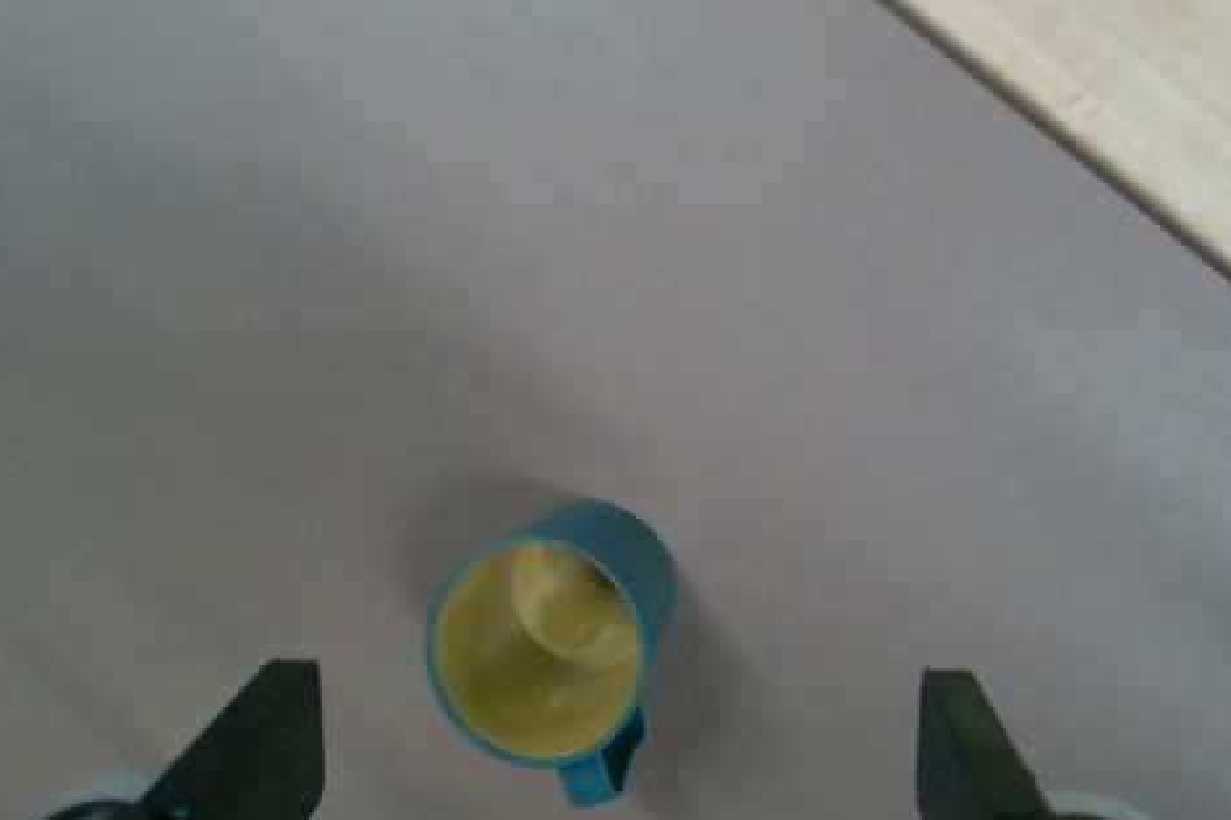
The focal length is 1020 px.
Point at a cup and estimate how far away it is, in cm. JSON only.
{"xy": [548, 624], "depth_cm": 45.0}
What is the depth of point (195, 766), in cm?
11.9
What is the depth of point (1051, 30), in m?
0.414
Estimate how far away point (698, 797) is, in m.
0.451
